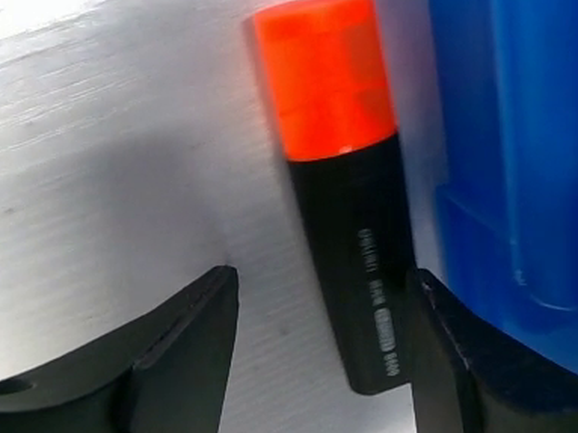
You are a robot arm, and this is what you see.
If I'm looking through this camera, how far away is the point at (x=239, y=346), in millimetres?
161 millimetres

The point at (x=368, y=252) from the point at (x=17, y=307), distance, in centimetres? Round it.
8 centimetres

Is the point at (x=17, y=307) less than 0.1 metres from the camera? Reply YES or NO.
NO

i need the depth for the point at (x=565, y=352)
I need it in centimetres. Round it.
10 centimetres

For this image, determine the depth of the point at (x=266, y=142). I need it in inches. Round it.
6 inches

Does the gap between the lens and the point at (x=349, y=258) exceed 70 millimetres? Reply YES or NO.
YES

